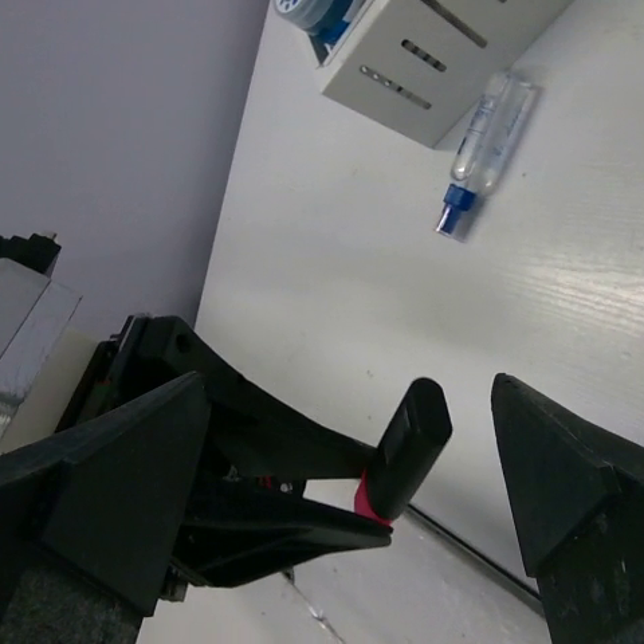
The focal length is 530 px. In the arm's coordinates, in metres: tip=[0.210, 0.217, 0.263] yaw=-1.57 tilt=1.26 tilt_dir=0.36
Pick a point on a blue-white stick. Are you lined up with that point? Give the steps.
Blue-white stick: at (485, 141)
Where the gripper would land if lowered vertically: (418, 392)
Offset right in the picture ≈ -0.095 m, after correcting for the viewing angle (in raw pixels, the point is right of the landing spot)
Offset up in the picture ≈ 0.208 m
Picture right, in the arm's axes = (cos(yaw), sin(yaw)) = (cos(-1.57), sin(-1.57)) = (0.001, -1.000)
Picture up, in the arm's axes = (-sin(yaw), cos(yaw)) = (1.000, 0.001)
Move = offset right × picture right + offset up × picture up = -0.095 × (0.001, -1.000) + 0.208 × (1.000, 0.001) = (0.208, 0.095) m
Target = tip + move = (0.210, 0.217) + (0.208, 0.095) = (0.418, 0.312) m
Distance to move = √(0.208² + 0.095²) = 0.229 m
Lined up (within 0.02 m)? 0.229 ≥ 0.02, so no
